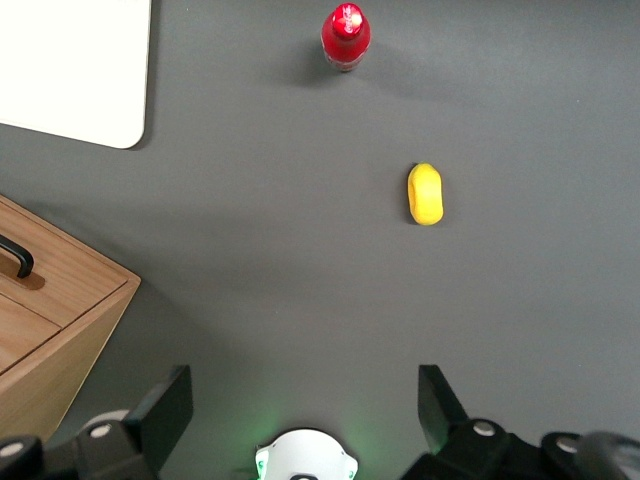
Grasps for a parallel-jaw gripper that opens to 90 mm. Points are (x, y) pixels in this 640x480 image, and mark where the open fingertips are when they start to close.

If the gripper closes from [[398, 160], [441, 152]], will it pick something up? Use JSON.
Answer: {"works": false, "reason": "misses"}

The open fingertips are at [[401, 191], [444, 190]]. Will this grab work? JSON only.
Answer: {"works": true}

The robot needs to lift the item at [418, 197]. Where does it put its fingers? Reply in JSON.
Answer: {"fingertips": [[401, 196], [444, 190]]}

